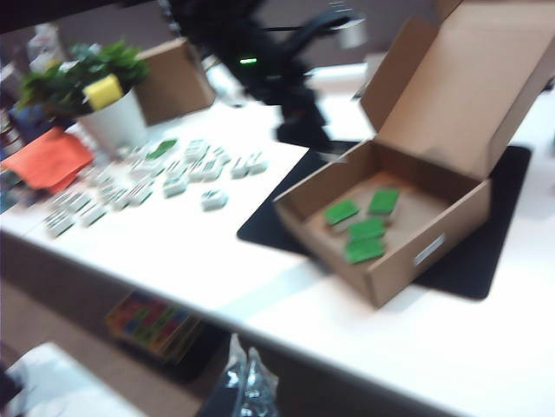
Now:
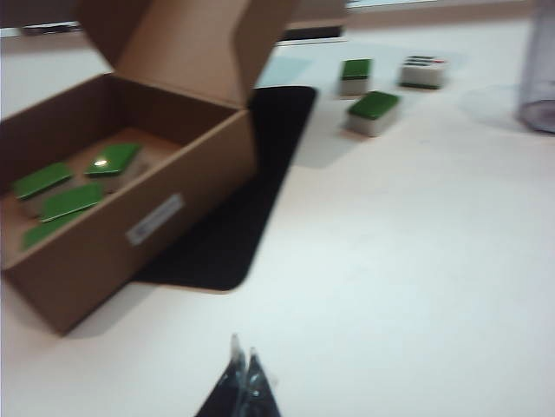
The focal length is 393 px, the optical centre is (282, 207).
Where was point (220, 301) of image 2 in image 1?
[475, 305]
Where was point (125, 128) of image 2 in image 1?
[377, 174]
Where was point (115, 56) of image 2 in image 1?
[380, 125]
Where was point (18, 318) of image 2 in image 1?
[346, 295]
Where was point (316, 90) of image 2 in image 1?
[531, 151]
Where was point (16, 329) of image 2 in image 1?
[347, 301]
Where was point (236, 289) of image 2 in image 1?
[484, 299]
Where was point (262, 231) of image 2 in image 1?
[496, 264]
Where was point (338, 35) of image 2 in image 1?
[551, 87]
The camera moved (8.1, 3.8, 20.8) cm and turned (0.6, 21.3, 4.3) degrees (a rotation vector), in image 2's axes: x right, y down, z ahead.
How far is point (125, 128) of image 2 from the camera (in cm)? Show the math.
In image 1: (377, 174)
Lens distortion: small
Without the rotation = (377, 174) rotated by (-0.6, -21.3, -4.3) degrees = (226, 177)
Parallax in x = 226 - 125 = 101 px
Pixels from centre = 226 - 282 = -56 px
Depth = (focal length * move right - pixels from centre * move ahead) / parallax = (393 * 8.1 - (-56) * 20.8) / 101 = (3183.3 - (-1164.8)) / 101 = 4348.1 / 101 = 43.1 cm
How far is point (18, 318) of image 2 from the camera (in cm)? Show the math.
In image 1: (346, 295)
Lens distortion: small
Without the rotation = (346, 295) rotated by (-0.6, -21.3, -4.3) degrees = (205, 300)
Parallax in x = 205 - 18 = 187 px
Pixels from centre = 205 - 282 = -77 px
Depth = (focal length * move right - pixels from centre * move ahead) / parallax = (393 * 8.1 - (-77) * 20.8) / 187 = (3183.3 - (-1601.6)) / 187 = 4784.9 / 187 = 25.6 cm
